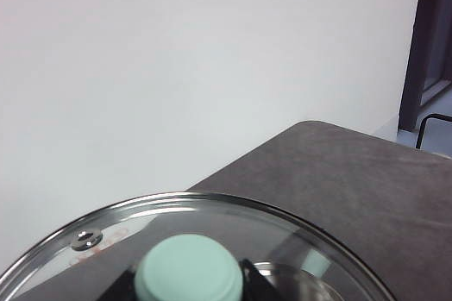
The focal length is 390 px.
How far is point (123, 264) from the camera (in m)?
0.162
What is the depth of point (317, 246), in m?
0.169
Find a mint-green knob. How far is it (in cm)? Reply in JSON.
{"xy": [189, 278], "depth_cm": 10.4}
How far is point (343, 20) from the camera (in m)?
1.040
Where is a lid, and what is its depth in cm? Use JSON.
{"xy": [65, 272], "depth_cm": 16.0}
